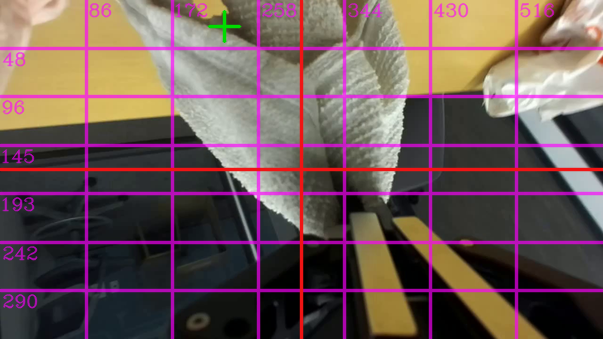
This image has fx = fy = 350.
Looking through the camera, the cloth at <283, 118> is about 0.135 m away.
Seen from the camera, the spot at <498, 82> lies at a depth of 0.630 m.
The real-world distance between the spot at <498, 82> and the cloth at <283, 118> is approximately 0.631 m.
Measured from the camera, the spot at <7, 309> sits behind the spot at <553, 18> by 1.306 m.
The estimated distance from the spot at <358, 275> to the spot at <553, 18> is 0.854 m.
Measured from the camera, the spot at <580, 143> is 1.385 m away.
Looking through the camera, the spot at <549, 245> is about 1.393 m away.
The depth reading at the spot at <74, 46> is 0.368 m.
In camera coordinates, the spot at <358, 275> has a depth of 0.095 m.
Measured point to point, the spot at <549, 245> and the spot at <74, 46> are 1.659 m apart.
